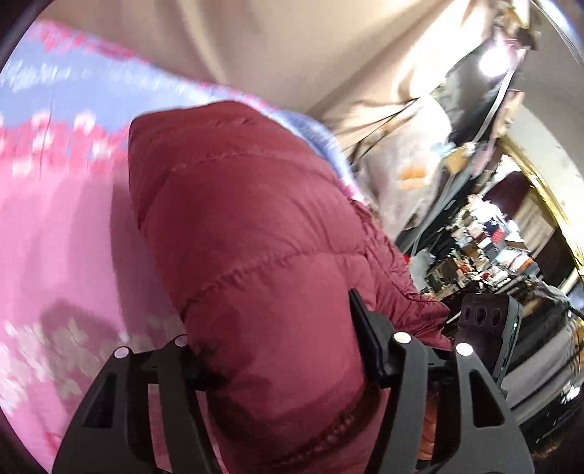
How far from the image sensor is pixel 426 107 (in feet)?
2.145

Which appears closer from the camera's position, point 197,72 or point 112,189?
point 112,189

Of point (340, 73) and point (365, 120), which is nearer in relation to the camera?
point (340, 73)

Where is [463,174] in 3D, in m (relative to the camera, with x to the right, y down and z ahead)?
(0.698, -0.257, 0.678)

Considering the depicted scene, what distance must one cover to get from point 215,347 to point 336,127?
2.393ft

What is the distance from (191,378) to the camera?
62mm

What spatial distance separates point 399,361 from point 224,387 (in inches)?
2.58

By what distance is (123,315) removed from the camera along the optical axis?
13.8 cm

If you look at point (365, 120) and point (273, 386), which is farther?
point (365, 120)

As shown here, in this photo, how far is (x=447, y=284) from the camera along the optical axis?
3.494 meters

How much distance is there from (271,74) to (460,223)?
5.544 metres

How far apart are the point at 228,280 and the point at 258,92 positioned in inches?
25.57

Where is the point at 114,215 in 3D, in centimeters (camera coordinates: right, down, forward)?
(-18.2, -2.3, 17.7)

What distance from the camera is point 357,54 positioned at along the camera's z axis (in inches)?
19.04

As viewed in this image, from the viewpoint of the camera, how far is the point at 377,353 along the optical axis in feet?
0.235

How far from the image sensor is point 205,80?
444 millimetres

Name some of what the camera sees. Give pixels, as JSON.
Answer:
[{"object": "pink rose-patterned bedspread", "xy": [65, 237]}, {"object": "maroon puffer jacket", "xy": [255, 237]}]

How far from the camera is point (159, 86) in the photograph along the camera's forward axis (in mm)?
305
